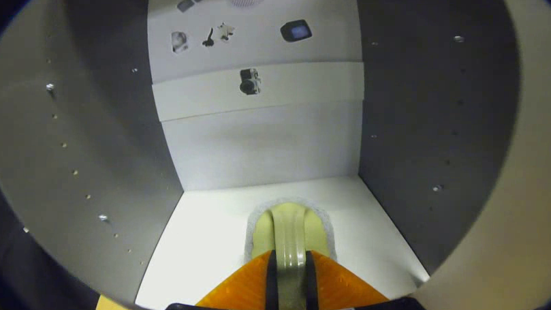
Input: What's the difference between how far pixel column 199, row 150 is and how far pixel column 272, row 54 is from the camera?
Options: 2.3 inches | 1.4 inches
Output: 2.3 inches
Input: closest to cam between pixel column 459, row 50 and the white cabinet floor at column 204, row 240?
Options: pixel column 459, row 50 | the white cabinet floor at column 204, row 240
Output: pixel column 459, row 50
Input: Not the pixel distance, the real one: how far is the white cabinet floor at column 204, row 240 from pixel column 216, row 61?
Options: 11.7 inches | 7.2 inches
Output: 11.7 inches
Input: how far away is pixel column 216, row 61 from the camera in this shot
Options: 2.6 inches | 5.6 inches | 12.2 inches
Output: 12.2 inches
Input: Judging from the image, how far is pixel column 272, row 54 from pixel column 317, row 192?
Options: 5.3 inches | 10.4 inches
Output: 10.4 inches
